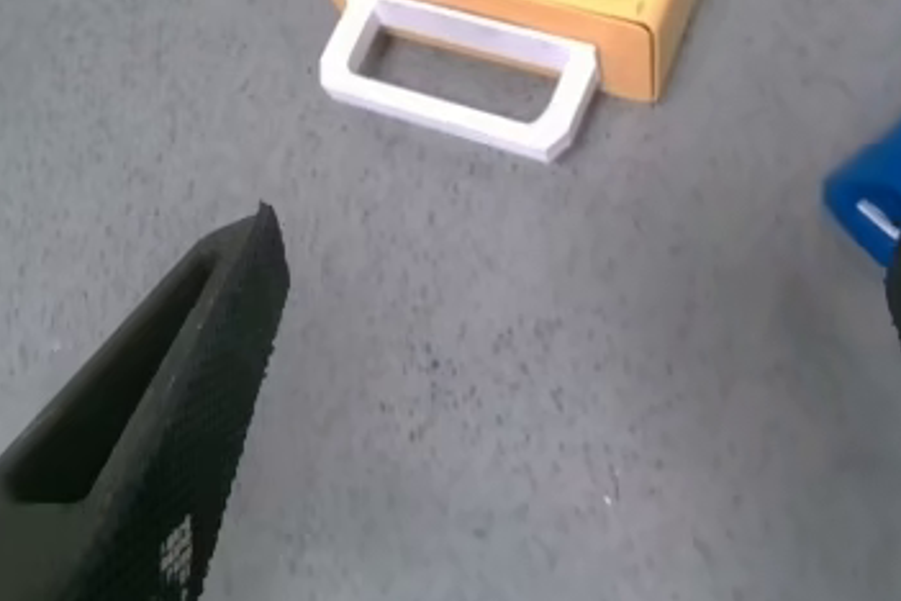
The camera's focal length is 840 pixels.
Q1. What's the actual width across the handle?
[a] 6.3 centimeters
[b] 3.9 centimeters
A1. a

Q2. Along the viewing direction, how far away is the handle?
[a] 98.8 centimeters
[b] 211.7 centimeters
[c] 46.1 centimeters
[d] 453.5 centimeters
A2. c

